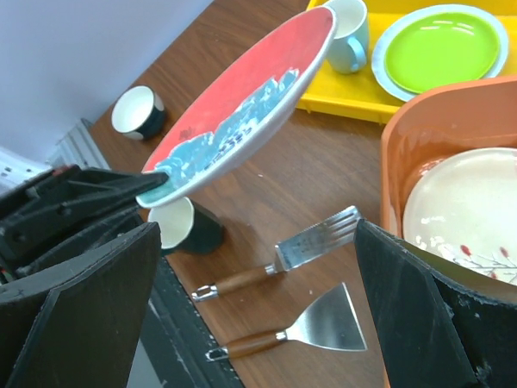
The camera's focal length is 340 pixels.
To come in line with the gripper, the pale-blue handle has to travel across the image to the left.
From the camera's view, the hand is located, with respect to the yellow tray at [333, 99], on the left.
